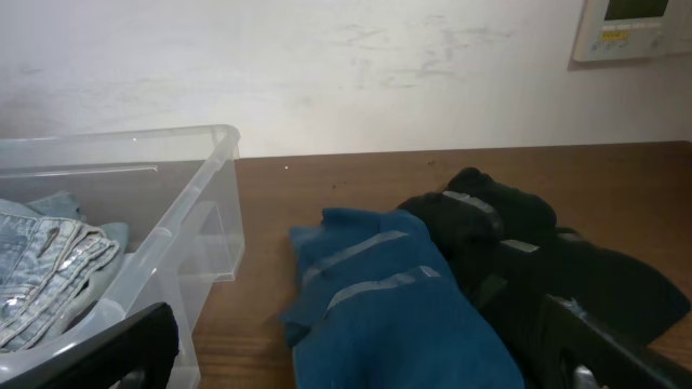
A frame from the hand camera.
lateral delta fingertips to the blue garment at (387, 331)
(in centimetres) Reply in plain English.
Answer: The lateral offset of the blue garment at (387, 331) from the gripper fingertips is 2.5 cm right.
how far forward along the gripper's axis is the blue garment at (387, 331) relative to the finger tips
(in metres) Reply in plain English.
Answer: The remaining forward travel before the fingers are even with the blue garment at (387, 331) is 0.077 m.
